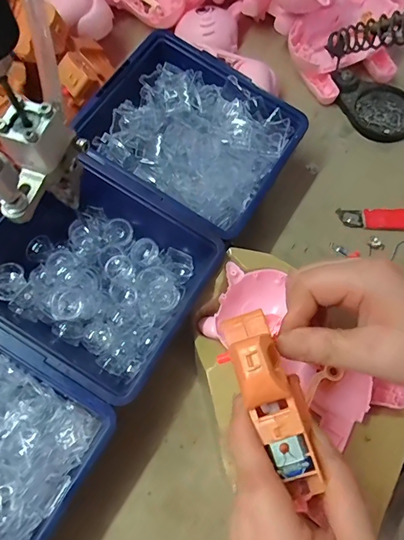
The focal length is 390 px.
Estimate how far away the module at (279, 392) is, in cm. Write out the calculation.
Edges: (244, 314), (309, 497)
Physical span ≈ 9.5 cm
Span in the image = √((309 - 244)² + (497 - 314)²) = 194 px
Distance = focal length × physical span / span in the image = 390 × 9.5 / 194 = 19.1 cm
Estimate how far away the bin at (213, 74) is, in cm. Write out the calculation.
Edges: (107, 81), (271, 186)
Physical span ≈ 17.9 cm
Span in the image = √((271 - 107)² + (186 - 81)²) = 195 px
Distance = focal length × physical span / span in the image = 390 × 17.9 / 195 = 35.8 cm
